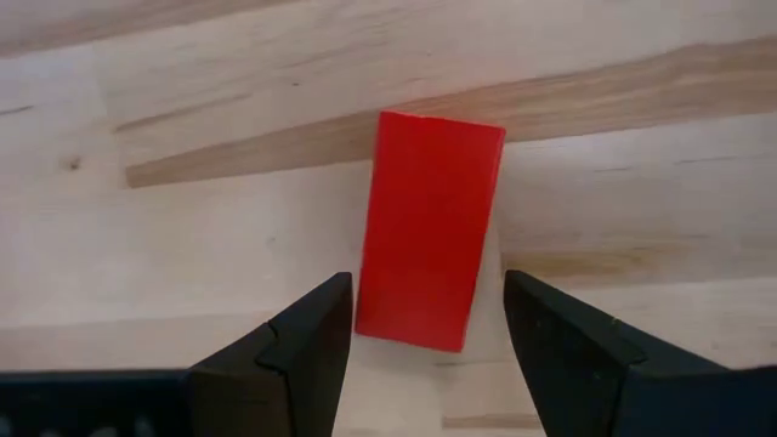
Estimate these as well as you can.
The red bar block at (427, 228) — real length?
60 millimetres
How far is the red bar block at (427, 228) from me, looking through this camera?
101 millimetres
Find the true width of the red bar block at (427, 228).
30 millimetres
